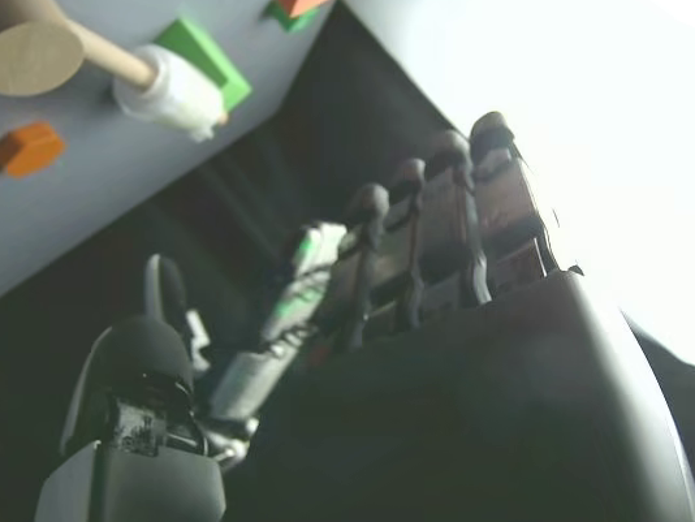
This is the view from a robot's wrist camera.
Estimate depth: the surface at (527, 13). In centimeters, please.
56.7 centimeters
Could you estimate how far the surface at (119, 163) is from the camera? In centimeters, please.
54.0 centimeters
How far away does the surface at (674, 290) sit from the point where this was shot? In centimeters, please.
69.7 centimeters
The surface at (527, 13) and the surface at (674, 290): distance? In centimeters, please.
51.2 centimeters
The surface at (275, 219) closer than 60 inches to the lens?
yep
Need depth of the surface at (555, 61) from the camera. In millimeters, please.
586 millimeters
